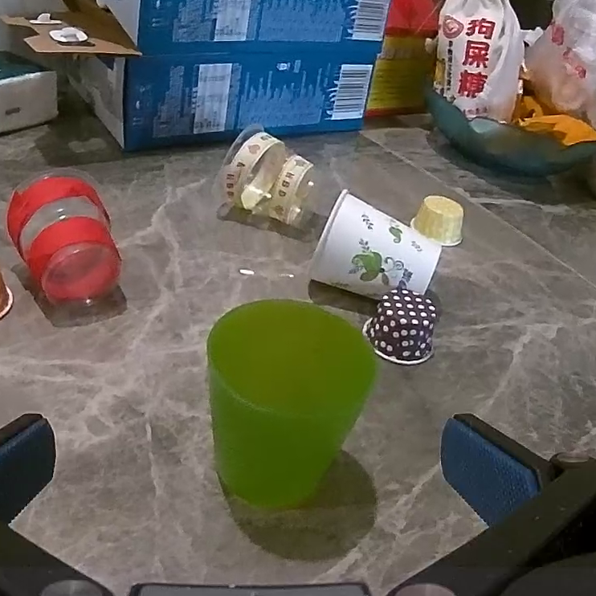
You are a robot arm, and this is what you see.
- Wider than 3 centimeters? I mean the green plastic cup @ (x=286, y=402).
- Yes
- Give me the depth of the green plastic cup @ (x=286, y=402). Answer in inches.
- ~9.2 inches
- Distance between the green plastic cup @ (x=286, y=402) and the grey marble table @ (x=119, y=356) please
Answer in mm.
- ~145 millimeters
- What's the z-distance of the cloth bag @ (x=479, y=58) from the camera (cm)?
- ~57.9 centimeters
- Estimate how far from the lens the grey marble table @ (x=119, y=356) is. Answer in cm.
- ~34.6 centimeters
